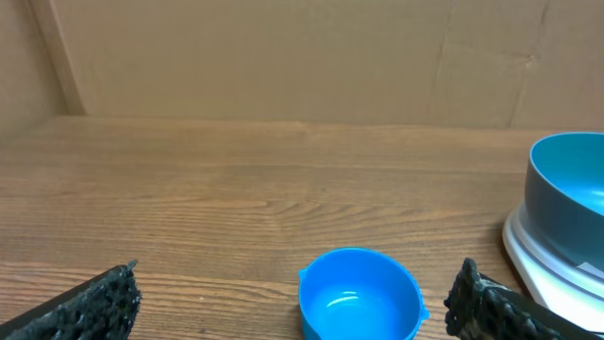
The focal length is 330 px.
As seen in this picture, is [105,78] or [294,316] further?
[105,78]

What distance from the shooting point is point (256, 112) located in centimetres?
62.4

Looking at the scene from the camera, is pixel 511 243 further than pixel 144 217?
No

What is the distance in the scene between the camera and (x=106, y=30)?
22.39 inches

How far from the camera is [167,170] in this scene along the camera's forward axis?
47.4cm

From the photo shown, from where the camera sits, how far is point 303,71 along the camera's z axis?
22.70 inches

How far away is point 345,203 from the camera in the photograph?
1.326ft

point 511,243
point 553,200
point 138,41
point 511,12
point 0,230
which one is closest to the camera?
point 553,200

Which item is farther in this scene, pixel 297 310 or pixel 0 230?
pixel 0 230

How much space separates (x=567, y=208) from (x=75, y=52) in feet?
2.440

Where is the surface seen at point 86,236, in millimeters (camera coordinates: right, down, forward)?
(-234, 72, 356)

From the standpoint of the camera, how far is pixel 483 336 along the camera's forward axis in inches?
3.32

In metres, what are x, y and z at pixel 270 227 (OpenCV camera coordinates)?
(-0.034, 0.064, 0.367)

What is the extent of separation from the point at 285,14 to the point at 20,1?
0.463 metres

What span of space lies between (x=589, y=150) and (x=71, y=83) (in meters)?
0.801

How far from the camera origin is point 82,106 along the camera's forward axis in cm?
64.7

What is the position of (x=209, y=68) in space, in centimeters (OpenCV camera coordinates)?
(-16.5, -18.1, 58.9)

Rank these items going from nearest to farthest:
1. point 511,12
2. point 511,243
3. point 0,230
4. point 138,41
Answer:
1. point 511,243
2. point 0,230
3. point 511,12
4. point 138,41

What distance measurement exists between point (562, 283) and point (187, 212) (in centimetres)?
37.3

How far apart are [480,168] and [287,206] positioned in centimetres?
28.3

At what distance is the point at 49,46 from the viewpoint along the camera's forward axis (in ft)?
1.940

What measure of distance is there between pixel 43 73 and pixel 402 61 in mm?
669

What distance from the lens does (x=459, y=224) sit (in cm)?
36.6
